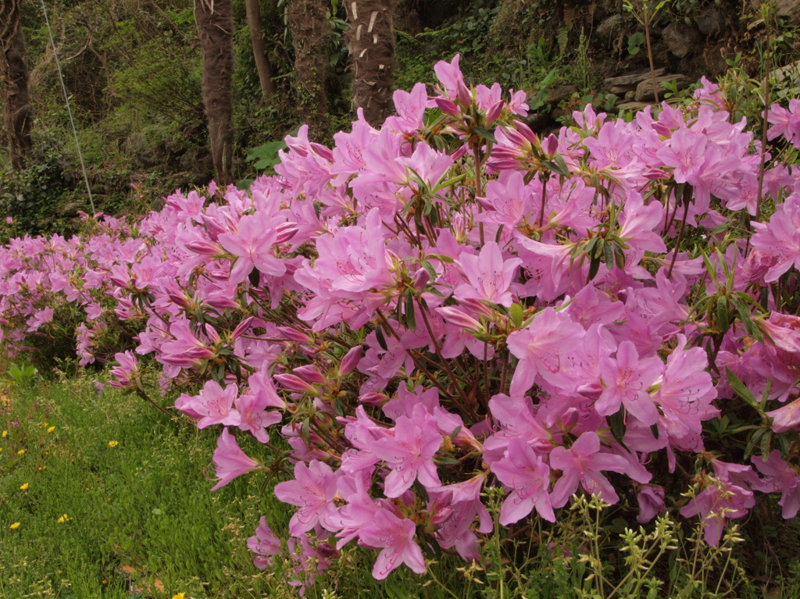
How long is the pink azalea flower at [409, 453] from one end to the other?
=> It's 6.3 cm long.
